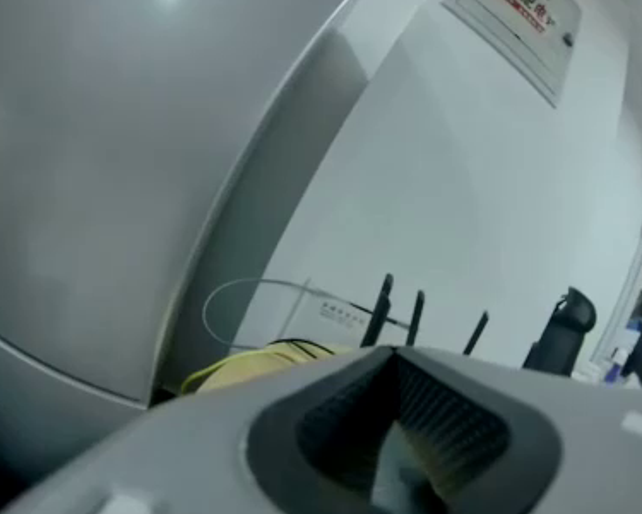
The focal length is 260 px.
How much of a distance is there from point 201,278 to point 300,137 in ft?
1.521

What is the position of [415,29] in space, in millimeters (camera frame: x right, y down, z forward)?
(191, -516, 425)

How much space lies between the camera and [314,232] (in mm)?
535

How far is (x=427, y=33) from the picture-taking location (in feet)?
1.399

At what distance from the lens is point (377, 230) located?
540mm

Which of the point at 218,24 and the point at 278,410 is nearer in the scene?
the point at 278,410

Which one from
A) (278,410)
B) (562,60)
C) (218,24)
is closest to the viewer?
(278,410)

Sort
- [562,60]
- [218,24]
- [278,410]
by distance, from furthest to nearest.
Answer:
[562,60], [218,24], [278,410]

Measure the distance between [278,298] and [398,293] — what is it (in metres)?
0.267

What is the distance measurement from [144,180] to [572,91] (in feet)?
3.423

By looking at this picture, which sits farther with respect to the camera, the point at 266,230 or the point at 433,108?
the point at 266,230

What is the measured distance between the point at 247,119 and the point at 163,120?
6.9cm

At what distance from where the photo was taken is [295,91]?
2.025 feet

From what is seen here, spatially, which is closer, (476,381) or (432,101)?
(476,381)

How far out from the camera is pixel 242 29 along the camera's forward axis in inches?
6.72

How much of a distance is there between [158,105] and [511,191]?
712mm

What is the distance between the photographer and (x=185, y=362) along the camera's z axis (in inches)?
29.98

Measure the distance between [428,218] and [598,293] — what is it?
1.289 m

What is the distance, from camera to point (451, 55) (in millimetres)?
439

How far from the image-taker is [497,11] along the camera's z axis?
39.4 centimetres

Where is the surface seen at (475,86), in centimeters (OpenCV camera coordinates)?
(35.3, -40.6, 45.9)

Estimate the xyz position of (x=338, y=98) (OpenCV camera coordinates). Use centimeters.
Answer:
(3.2, -42.8, 62.4)

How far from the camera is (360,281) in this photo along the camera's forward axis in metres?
0.567
